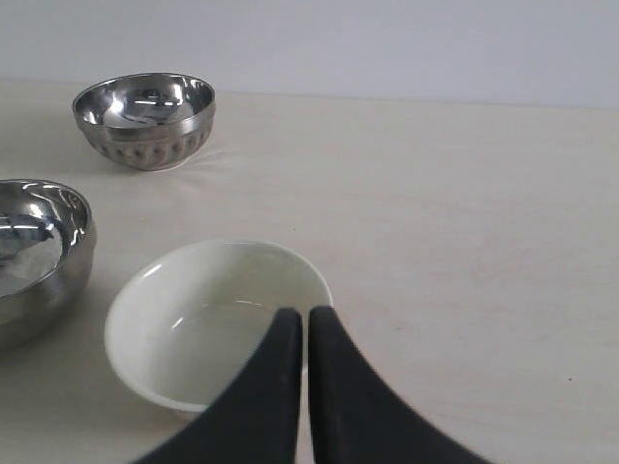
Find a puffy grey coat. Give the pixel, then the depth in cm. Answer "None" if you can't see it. None
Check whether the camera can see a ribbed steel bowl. Yes.
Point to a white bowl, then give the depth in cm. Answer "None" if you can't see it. (212, 319), 35 cm
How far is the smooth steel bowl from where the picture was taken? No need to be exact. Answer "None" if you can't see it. The camera is 36 cm from the smooth steel bowl.
